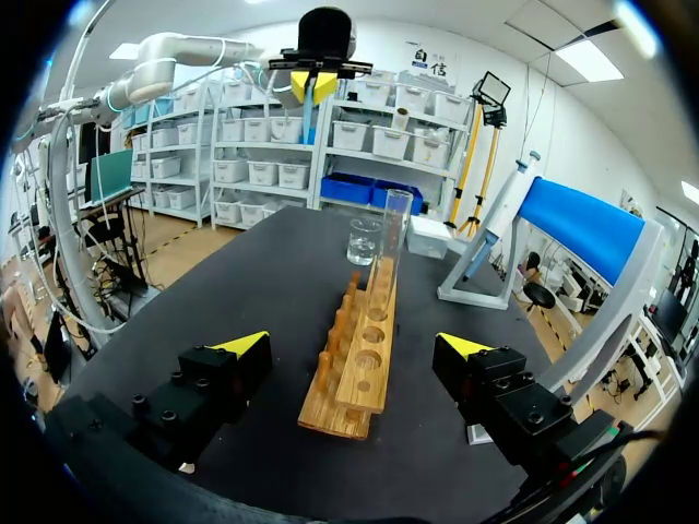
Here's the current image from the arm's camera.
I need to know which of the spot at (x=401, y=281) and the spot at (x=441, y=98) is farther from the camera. the spot at (x=441, y=98)
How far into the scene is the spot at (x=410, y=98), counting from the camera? 1.50 m
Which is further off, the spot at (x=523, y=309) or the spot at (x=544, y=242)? the spot at (x=544, y=242)
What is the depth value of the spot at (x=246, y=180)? 2.14 m
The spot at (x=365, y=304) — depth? 0.24 m
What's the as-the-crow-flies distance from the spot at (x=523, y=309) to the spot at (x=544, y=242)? 0.94 m
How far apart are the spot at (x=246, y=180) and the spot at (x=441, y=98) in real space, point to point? 2.01 m
